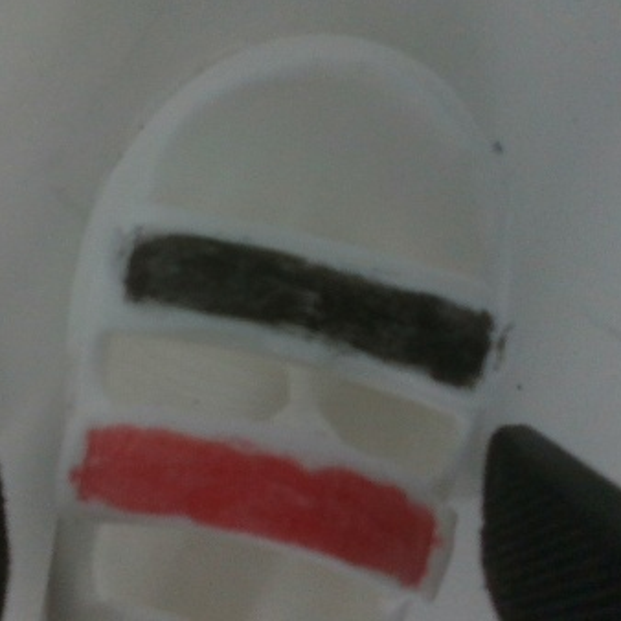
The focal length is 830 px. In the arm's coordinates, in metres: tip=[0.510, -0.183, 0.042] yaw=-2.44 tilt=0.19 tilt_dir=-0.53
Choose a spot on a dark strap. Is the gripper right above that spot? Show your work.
Dark strap: pixel (311, 304)
Going straight down, the gripper lands at: (247, 507)
Offset right in the picture ≈ 0.009 m
Offset up in the picture ≈ 0.034 m
Picture right, in the arm's axes = (cos(yaw), sin(yaw)) = (cos(-2.44), sin(-2.44)) = (-0.764, -0.645)
Picture up, in the arm's axes = (-sin(yaw), cos(yaw)) = (0.645, -0.764)
Move = offset right × picture right + offset up × picture up = 0.009 × (-0.764, -0.645) + 0.034 × (0.645, -0.764) = (0.015, -0.032) m
Goal = tip + move = (0.510, -0.183) + (0.015, -0.032) = (0.525, -0.215) m
Length of the move = √(0.015² + (-0.032)²) = 0.035 m
Lined up (within 0.02 m)? 0.035 ≥ 0.02, so no
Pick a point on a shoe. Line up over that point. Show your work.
Shoe: pixel (294, 348)
Going straight down, the gripper lands at: (247, 507)
Offset right in the picture ≈ 0.007 m
Offset up in the picture ≈ 0.030 m
Picture right, in the arm's axes = (cos(yaw), sin(yaw)) = (cos(-2.44), sin(-2.44)) = (-0.764, -0.645)
Picture up, in the arm's axes = (-sin(yaw), cos(yaw)) = (0.645, -0.764)
Move = offset right × picture right + offset up × picture up = 0.007 × (-0.764, -0.645) + 0.030 × (0.645, -0.764) = (0.014, -0.027) m
Goal = tip + move = (0.510, -0.183) + (0.014, -0.027) = (0.524, -0.210) m
Length of the move = √(0.014² + (-0.027)²) = 0.030 m
Already lined up (within 0.02 m)? 0.030 ≥ 0.02, so no
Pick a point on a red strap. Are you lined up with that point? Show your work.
Red strap: pixel (258, 498)
Going straight down, the gripper lands at: (247, 507)
Offset right in the picture ≈ 0.002 m
Offset up in the picture ≈ 0.015 m
Picture right, in the arm's axes = (cos(yaw), sin(yaw)) = (cos(-2.44), sin(-2.44)) = (-0.764, -0.645)
Picture up, in the arm's axes = (-sin(yaw), cos(yaw)) = (0.645, -0.764)
Move = offset right × picture right + offset up × picture up = 0.002 × (-0.764, -0.645) + 0.015 × (0.645, -0.764) = (0.008, -0.013) m
Goal = tip + move = (0.510, -0.183) + (0.008, -0.013) = (0.518, -0.196) m
Length of the move = √(0.008² + (-0.013)²) = 0.015 m
Lined up (within 0.02 m)? 0.015 < 0.02, so yes
